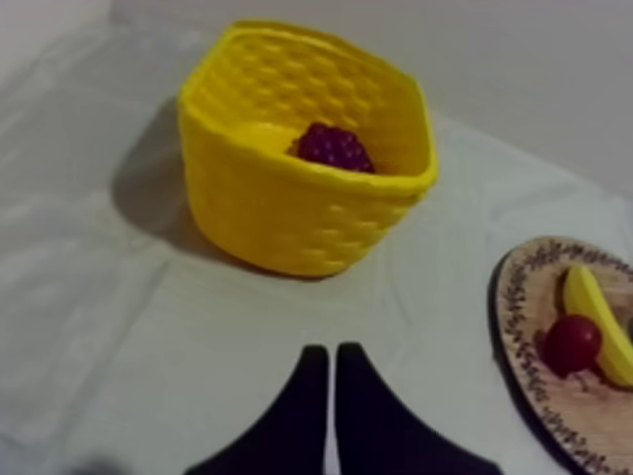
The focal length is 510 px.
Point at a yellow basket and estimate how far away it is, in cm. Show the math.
Pixel: (273, 205)
Endpoints: (181, 94), (408, 208)
Apparent span = √((408 − 181)² + (208 − 94)²) = 254 px
Physical span ≈ 17.2 cm
Depth = focal length × physical span / apparent span = 510 × 17.2 / 254 = 34.5 cm
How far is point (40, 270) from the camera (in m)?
0.331
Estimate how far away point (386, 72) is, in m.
0.474
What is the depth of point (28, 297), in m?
0.313
